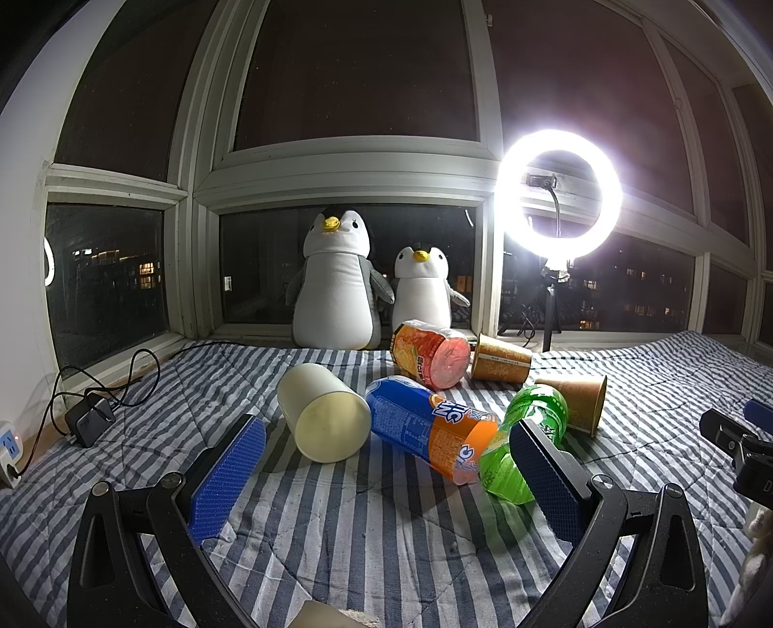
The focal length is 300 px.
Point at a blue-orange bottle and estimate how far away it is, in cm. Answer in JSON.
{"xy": [429, 427], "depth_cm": 23.3}
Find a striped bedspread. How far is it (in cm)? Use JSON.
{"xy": [386, 555], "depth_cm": 15.6}
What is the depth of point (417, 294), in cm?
56.9
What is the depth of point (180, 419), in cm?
28.8
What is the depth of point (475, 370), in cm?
41.6
